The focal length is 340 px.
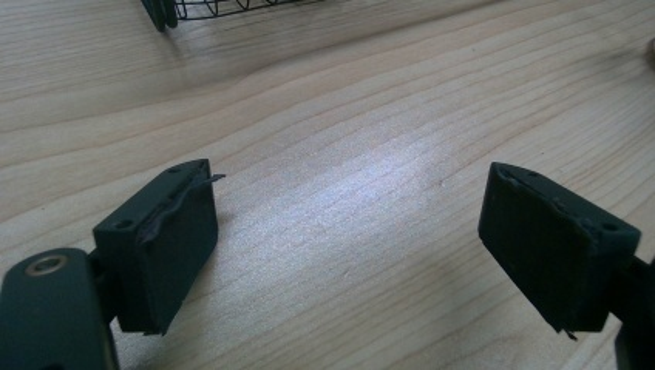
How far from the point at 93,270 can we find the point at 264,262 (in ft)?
0.157

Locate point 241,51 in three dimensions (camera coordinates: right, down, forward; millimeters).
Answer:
(-36, -56, 140)

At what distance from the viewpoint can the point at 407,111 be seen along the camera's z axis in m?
0.141

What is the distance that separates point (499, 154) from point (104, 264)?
140mm

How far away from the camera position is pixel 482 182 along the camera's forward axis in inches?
5.16

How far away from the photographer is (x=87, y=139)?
11.1 cm

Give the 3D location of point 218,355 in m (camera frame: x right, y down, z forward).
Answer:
(-0.030, 0.046, 0.090)

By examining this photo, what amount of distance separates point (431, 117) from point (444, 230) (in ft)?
0.165

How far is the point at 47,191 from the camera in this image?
0.102 m

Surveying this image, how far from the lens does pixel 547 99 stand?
0.160 m

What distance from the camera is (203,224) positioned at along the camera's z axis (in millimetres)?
86

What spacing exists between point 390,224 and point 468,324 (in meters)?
0.040

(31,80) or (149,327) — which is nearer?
(149,327)

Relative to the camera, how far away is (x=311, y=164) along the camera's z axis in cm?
12.2

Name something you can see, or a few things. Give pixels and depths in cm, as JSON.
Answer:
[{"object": "worktop", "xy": [348, 114], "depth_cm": 13.5}]

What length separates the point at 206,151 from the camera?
0.117m

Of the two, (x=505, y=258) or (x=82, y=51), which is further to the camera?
(x=82, y=51)

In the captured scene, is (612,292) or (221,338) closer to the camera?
(612,292)
